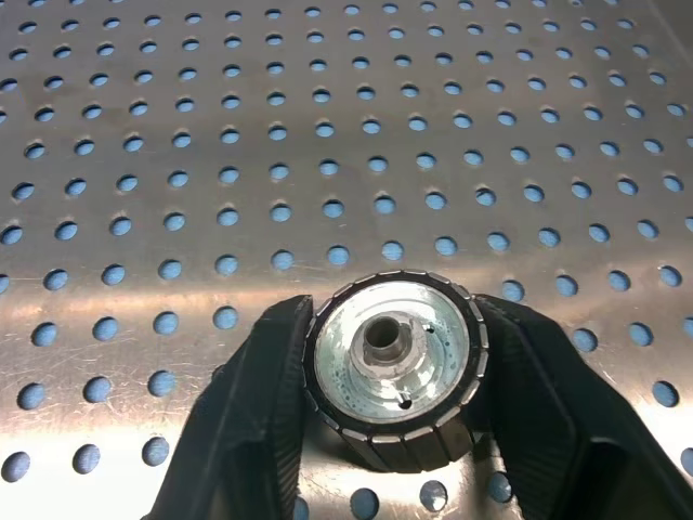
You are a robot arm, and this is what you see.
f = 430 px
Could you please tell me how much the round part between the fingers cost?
I'm sorry, but I can't tell its price from a photo.

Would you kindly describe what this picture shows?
Two black gripper fingers are on either side of a round part with a ridged black rim and a shiny metal center, above a metal surface full of round holes.

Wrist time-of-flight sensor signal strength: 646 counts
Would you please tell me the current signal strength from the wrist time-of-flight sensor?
The signal strength reads 646 counts.

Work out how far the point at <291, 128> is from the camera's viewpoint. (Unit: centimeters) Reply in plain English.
15.4 cm, roughly.

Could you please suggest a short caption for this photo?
Round part between black gripper fingers

